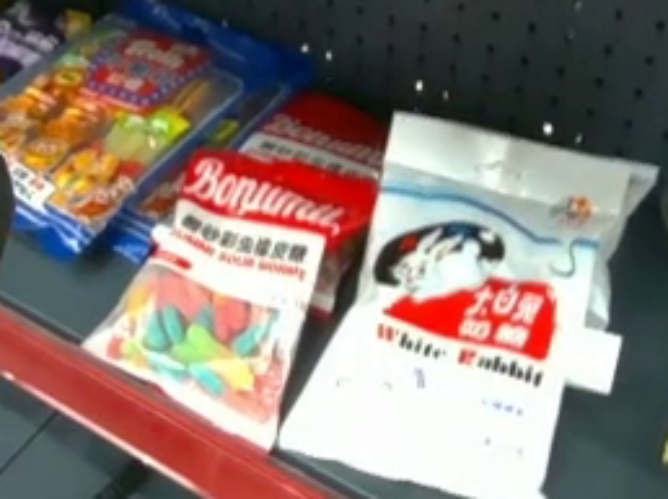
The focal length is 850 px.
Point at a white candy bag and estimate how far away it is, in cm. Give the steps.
Pixel: (469, 334)
Edges: (359, 283), (616, 345)
Apparent size = √((616 − 359)² + (345 − 283)²) = 264 px
True size ≈ 13.8 cm
Depth = focal length × true size ÷ apparent size = 850 × 13.8 ÷ 264 = 44.4 cm
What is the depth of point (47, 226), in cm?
52.0
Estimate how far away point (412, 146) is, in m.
0.510
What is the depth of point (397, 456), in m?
0.425
